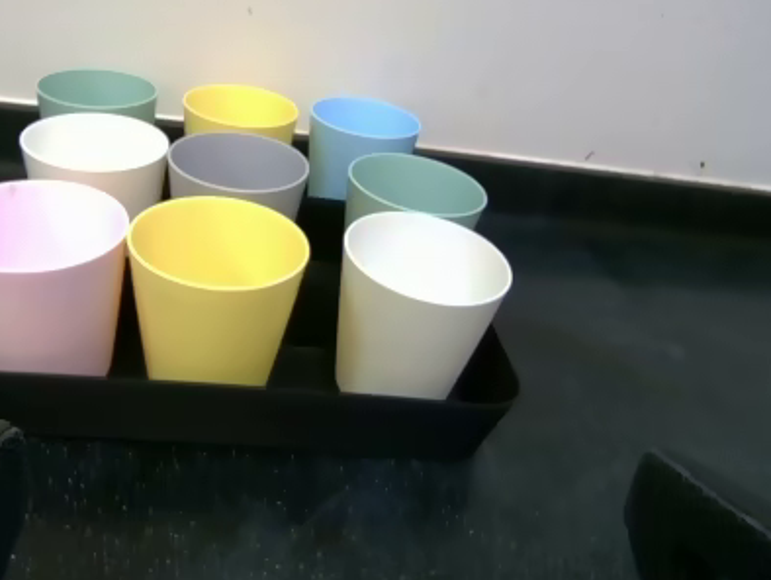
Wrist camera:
To hold on to the green cup at 81,85 with a single half-width crop, which side should I cut away, left or right?
=> right
If the arm reached for the image centre instead of the yellow cup at 220,249, which way would it be off from the yellow cup at 220,249, left or right?
=> right
Were the photo reflected across its vertical midline, where would the pink cup at 28,236 end up, right or left?
=> right
If the robot exchanged the positions of the green cup at 81,85 and the yellow cup at 220,249, would the green cup at 81,85 appear on the left or right of the yellow cup at 220,249?
=> right
Turning the camera which way, right or left, would succeed in moving the pink cup at 28,236 toward the centre of the frame?
=> left
